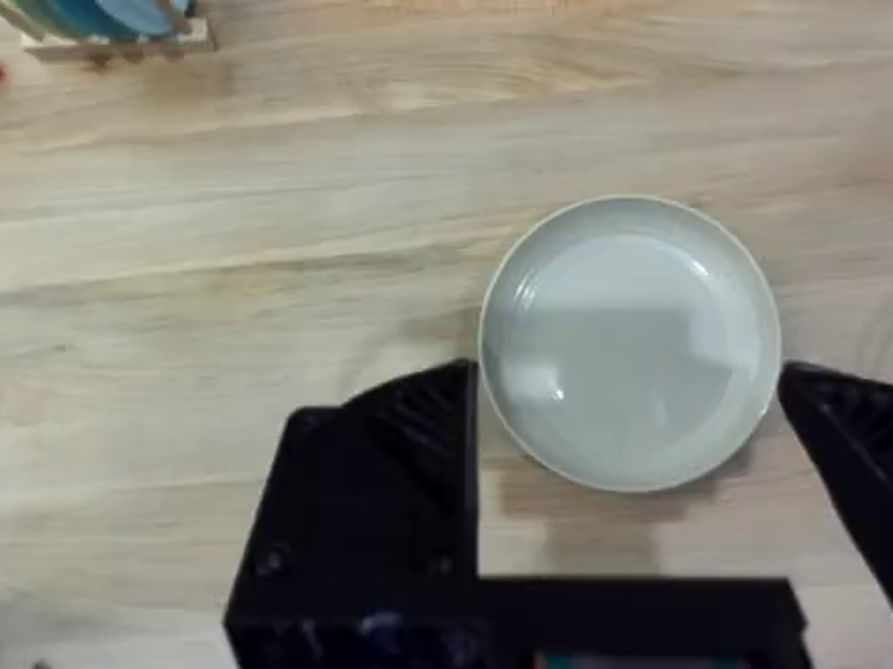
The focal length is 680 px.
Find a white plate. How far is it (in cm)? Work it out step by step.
Location: (627, 331)
Endpoints: (479, 344), (780, 344)
Apparent size = 780 - 479 = 301 px
True size ~ 18.2 cm
Distance from the camera = focal length * true size / apparent size = 680 * 18.2 / 301 = 41.1 cm
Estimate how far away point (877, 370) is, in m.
0.407
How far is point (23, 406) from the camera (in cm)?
45.4
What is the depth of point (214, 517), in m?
0.436
